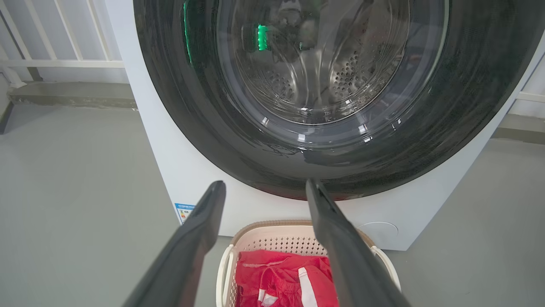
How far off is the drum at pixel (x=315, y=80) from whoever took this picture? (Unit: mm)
305 millimetres.
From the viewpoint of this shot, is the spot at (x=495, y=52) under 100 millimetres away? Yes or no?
No.
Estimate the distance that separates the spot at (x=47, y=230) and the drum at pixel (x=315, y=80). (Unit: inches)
29.0 inches.
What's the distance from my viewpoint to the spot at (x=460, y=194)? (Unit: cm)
69.2 centimetres.
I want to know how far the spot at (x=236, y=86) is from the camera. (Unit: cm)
31.5 centimetres.
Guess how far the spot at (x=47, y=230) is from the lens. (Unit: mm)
502 millimetres.
